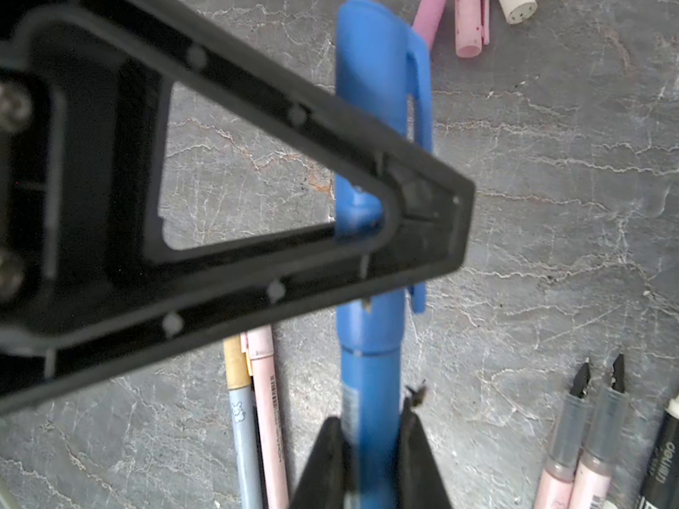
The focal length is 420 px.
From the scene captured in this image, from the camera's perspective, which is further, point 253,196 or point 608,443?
point 253,196

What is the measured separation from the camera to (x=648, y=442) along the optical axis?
0.175 m

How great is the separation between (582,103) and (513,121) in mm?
32

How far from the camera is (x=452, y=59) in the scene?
214 mm

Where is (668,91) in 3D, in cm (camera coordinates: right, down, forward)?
(14.5, -6.7, 17.0)

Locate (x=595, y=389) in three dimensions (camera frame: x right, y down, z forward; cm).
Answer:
(11.1, 5.4, 18.2)

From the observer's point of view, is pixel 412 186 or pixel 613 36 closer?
pixel 412 186

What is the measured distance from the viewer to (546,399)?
0.627 ft

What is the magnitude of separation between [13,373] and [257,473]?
0.207 metres

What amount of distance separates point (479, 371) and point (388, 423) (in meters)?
0.129

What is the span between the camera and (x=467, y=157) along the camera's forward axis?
208mm

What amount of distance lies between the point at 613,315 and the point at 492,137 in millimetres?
93

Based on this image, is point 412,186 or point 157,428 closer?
point 412,186

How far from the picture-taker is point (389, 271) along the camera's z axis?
7.1 cm

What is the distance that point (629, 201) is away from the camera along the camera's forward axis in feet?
0.579

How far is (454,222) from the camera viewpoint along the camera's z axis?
2.81 inches

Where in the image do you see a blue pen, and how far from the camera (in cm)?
(371,379), 8.8 cm

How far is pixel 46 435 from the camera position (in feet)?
1.102
